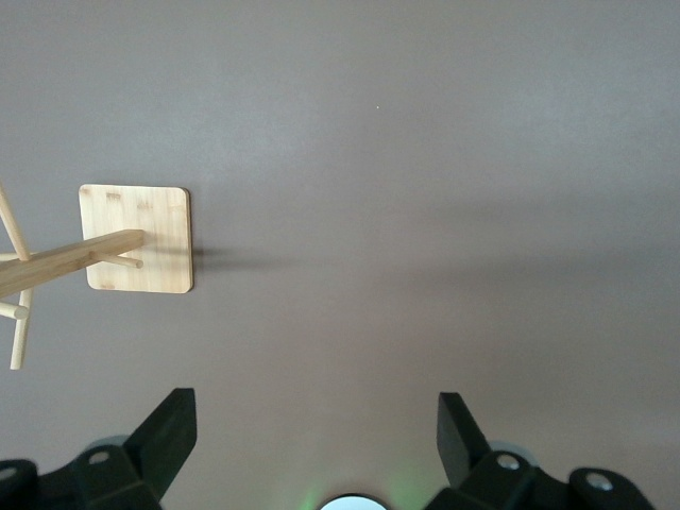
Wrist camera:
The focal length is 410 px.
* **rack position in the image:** (136,239)
